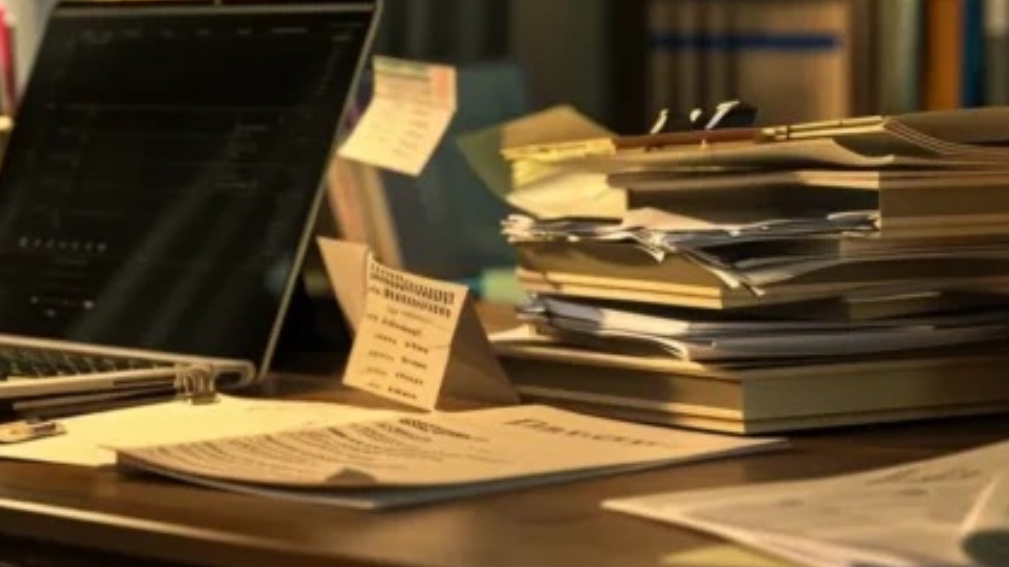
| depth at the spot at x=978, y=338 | 2382 mm |
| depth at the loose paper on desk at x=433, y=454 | 2208 mm |
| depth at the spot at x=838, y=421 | 2332 mm |
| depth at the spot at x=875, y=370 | 2342 mm |
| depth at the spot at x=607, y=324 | 2412 mm |
